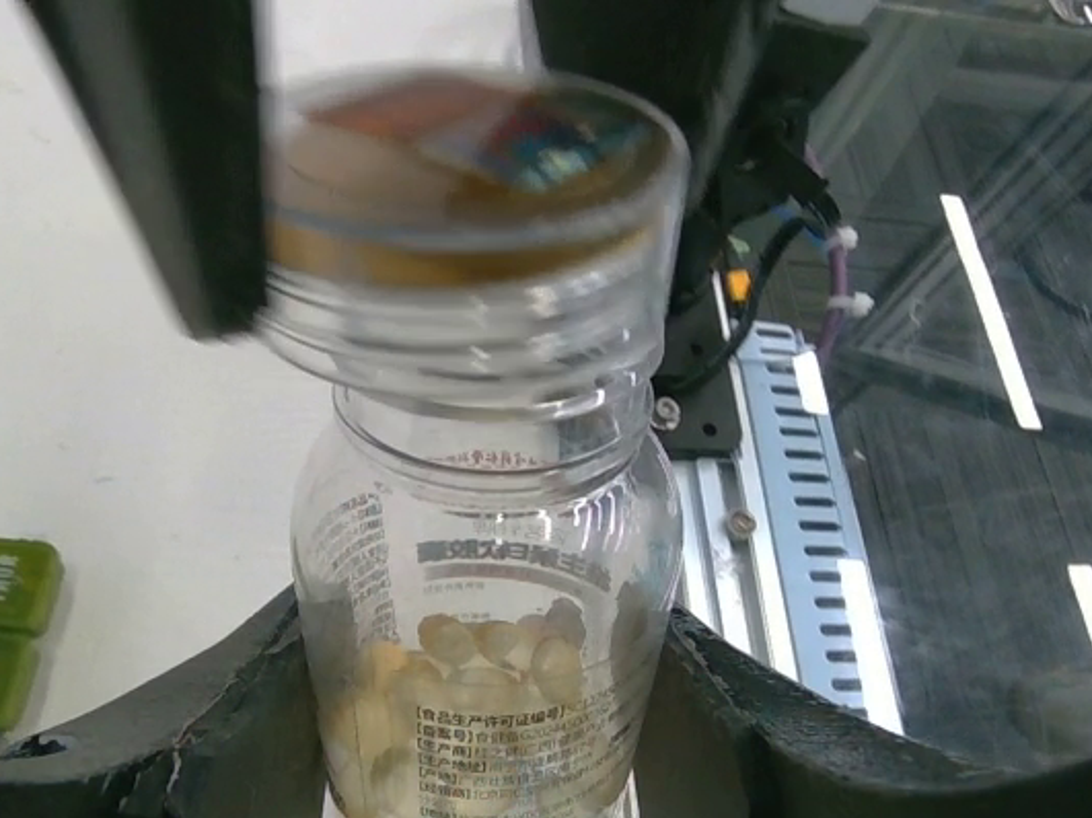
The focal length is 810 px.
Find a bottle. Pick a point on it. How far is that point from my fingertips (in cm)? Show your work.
Where the fingertips would meet: pixel (484, 599), depth ≈ 14.9 cm
Bottle: pixel (476, 225), depth ≈ 5.9 cm
Ahead = object depth - fingertip depth = 5.9 - 14.9 = -9.0 cm
Right of the fingertips ≈ -0.1 cm
Down from the fingertips ≈ -3.8 cm
Total distance = sqrt(ahead^2 + right^2 + down^2) = sqrt((-9.0)^2 + (-0.1)^2 + (-3.8)^2) = 9.8 cm
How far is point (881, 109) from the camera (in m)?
0.447
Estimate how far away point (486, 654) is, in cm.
9.0
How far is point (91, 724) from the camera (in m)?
0.082
